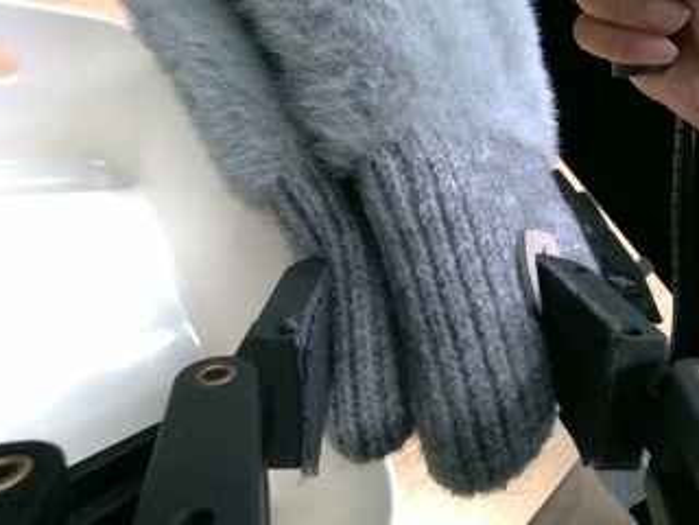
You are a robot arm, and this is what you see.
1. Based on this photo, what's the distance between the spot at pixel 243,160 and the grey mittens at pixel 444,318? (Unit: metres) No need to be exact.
0.05
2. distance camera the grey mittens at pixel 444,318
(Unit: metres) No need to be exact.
0.08
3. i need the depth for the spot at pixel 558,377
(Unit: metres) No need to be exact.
0.08
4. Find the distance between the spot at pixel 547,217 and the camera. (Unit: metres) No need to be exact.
0.10
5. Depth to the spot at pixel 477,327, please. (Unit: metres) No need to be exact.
0.08
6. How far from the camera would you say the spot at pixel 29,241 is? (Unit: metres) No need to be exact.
0.27
